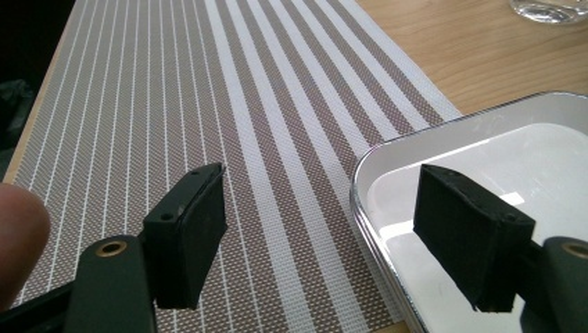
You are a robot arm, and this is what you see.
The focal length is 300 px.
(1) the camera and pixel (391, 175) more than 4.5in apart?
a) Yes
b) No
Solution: a
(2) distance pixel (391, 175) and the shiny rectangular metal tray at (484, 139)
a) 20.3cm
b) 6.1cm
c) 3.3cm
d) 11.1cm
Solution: b
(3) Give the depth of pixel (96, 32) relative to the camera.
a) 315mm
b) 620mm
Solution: a
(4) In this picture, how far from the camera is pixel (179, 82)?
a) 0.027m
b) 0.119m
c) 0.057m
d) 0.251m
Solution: d
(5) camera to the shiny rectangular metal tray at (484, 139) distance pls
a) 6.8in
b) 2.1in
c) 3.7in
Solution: a
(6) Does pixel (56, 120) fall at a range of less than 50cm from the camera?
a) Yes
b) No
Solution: a
